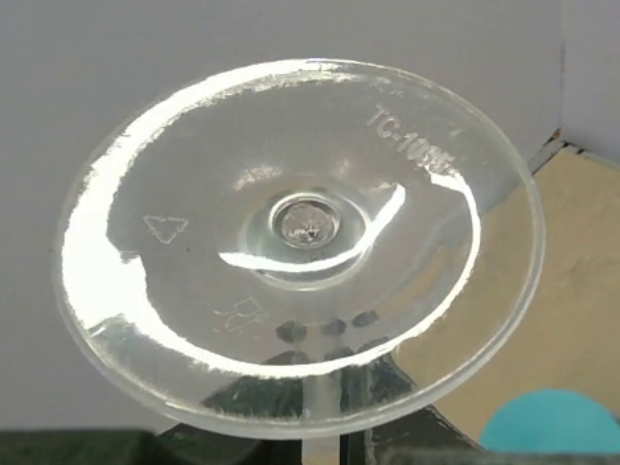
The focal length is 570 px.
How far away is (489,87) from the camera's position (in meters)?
0.794

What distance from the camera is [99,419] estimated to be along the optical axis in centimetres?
61.1

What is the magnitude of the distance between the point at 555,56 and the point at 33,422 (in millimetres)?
856

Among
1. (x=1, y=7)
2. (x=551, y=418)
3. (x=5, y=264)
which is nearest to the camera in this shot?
(x=551, y=418)

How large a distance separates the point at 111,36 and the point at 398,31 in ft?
1.062

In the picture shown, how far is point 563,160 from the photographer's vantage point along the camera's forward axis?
900mm

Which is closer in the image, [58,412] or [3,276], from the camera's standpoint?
[3,276]

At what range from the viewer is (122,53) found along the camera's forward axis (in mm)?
473

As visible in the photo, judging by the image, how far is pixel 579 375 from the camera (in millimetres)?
634

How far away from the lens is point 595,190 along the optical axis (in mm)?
835

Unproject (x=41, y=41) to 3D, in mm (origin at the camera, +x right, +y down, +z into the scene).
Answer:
(-194, -139, 436)

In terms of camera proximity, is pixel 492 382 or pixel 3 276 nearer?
pixel 3 276

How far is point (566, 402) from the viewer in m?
0.278

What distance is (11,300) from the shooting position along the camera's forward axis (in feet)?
1.645

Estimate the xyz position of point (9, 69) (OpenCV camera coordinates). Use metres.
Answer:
(-0.214, -0.117, 0.431)

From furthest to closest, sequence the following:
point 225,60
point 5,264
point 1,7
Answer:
point 225,60 → point 5,264 → point 1,7

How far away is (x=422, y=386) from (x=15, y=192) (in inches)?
18.25

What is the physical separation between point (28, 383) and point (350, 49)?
1.499 ft

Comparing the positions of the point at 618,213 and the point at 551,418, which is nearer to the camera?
the point at 551,418

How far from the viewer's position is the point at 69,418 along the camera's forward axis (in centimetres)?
58.6

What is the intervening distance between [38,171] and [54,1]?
0.129 metres

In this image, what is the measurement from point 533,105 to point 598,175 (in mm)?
152

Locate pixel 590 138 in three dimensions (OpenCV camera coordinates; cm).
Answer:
(48.4, -16.3, 93.3)
